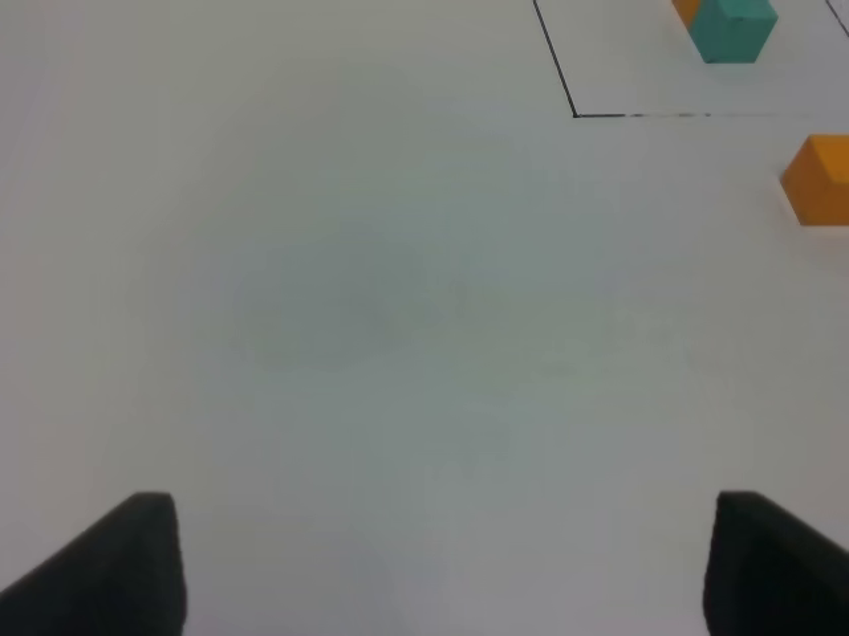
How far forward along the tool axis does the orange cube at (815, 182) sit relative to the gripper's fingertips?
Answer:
approx. 15 in
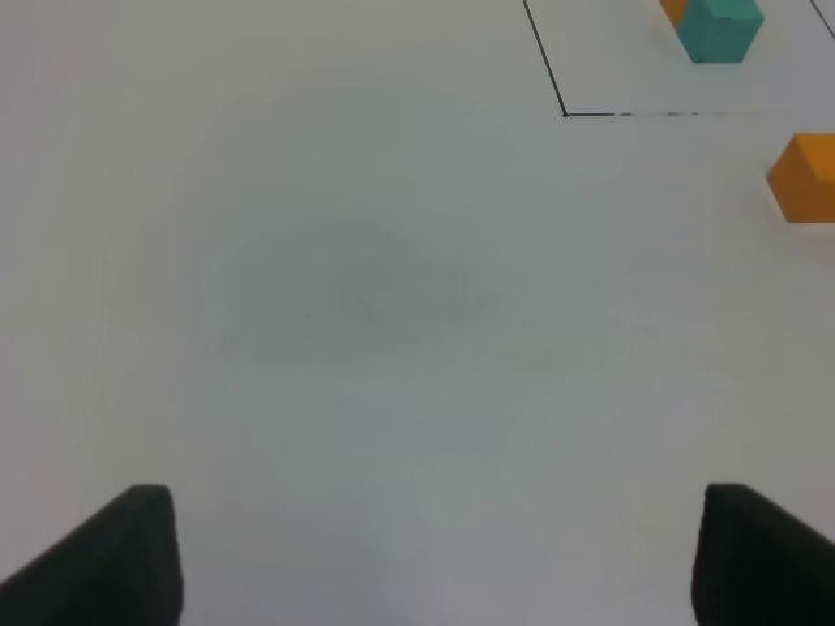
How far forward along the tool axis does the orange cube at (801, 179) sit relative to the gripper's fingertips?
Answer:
approx. 15 in
